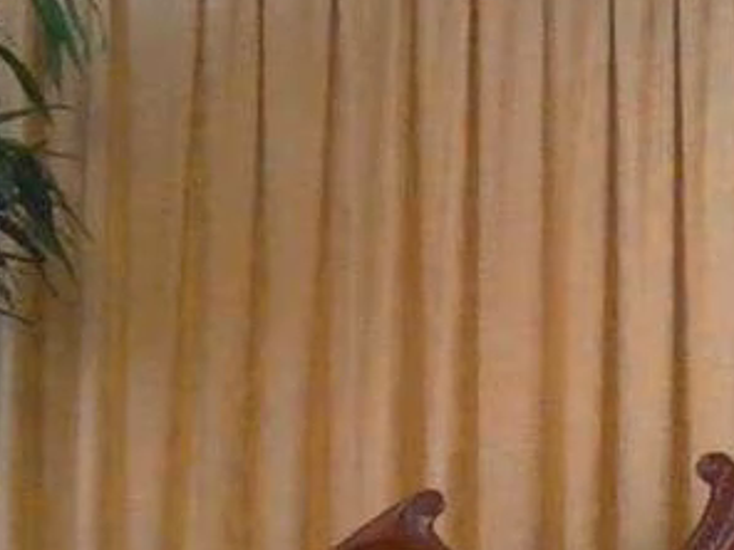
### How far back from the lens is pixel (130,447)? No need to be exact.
96 in.

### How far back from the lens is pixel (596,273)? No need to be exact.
94 in.

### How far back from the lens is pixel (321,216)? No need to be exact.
98 in.

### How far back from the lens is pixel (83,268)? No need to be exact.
99 in.

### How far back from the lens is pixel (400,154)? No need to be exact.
98 in.

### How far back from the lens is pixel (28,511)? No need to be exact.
95 in.

